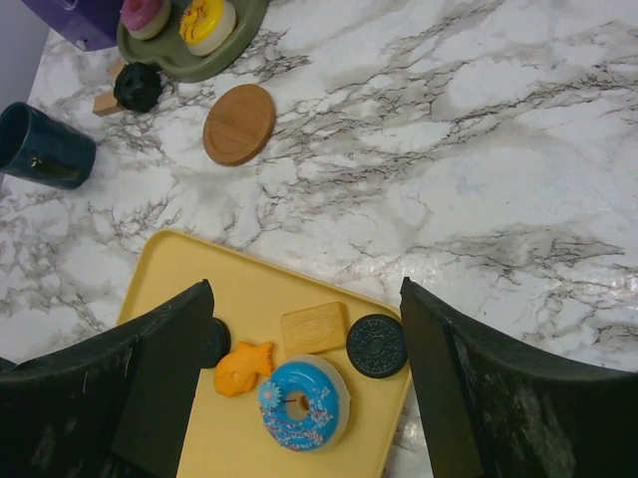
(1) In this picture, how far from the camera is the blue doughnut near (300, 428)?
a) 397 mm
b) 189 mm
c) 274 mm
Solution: c)
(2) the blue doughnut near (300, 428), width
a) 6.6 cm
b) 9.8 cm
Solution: a)
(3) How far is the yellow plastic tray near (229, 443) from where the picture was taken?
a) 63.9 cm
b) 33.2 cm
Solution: b)
